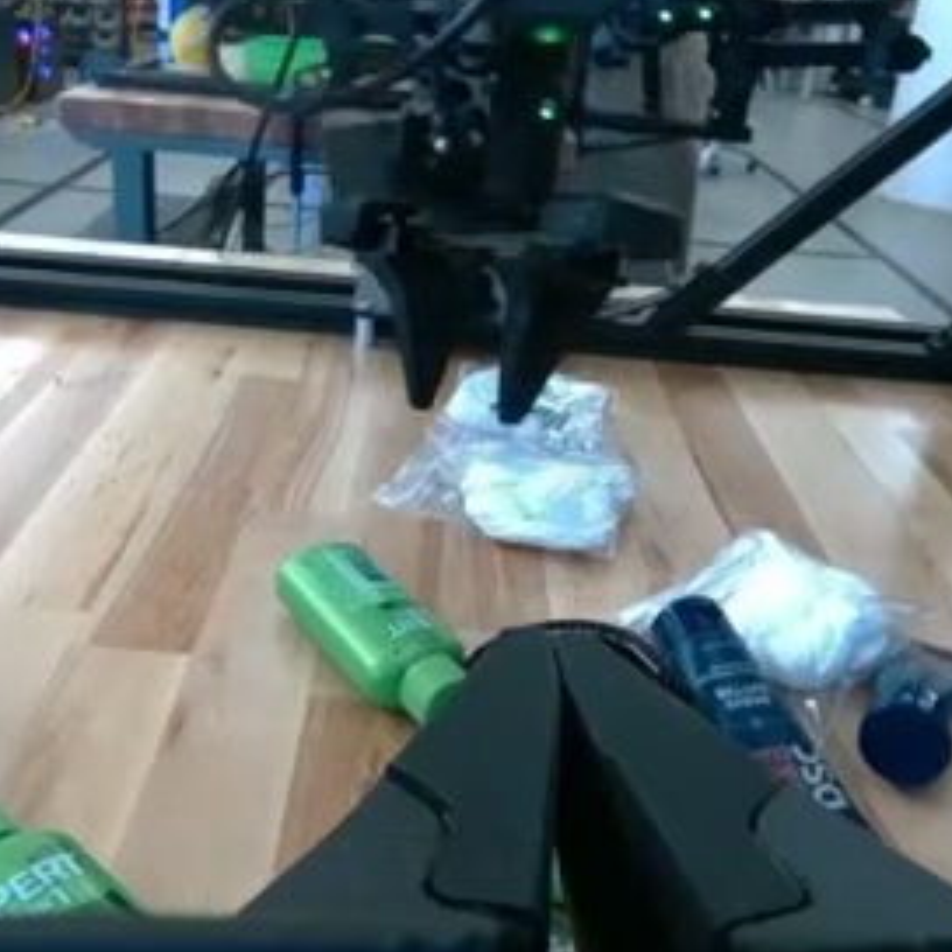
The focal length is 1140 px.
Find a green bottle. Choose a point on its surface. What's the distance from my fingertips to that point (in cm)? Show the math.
Where the fingertips would meet: at (546, 706), depth: about 11.0 cm
Green bottle: at (400, 652), depth: about 37.9 cm
Forward = object depth - fingertip depth = 37.9 - 11.0 = 26.9 cm
Right of the fingertips: about -2.4 cm
Down from the fingertips: about 2.9 cm
Distance = sqrt(forward^2 + right^2 + down^2) = sqrt(26.9^2 + (-2.4)^2 + 2.9^2) = 27.2 cm
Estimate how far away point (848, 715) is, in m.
0.400
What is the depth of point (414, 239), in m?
0.507
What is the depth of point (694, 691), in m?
0.383
